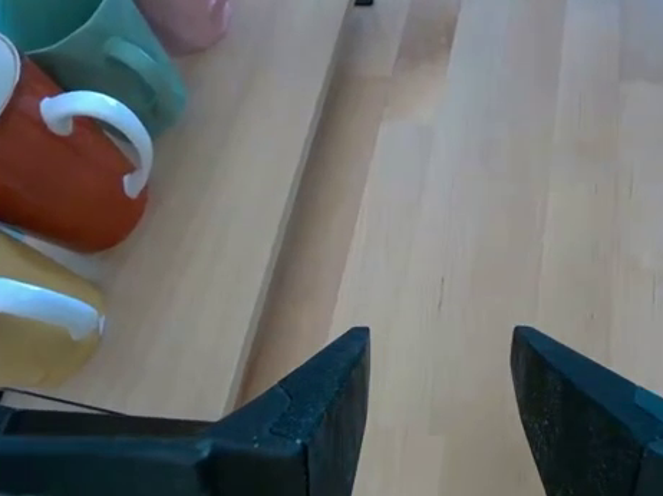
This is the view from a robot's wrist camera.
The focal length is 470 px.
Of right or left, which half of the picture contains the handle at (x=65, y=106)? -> Left.
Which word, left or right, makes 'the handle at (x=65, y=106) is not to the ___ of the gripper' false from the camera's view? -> Left.
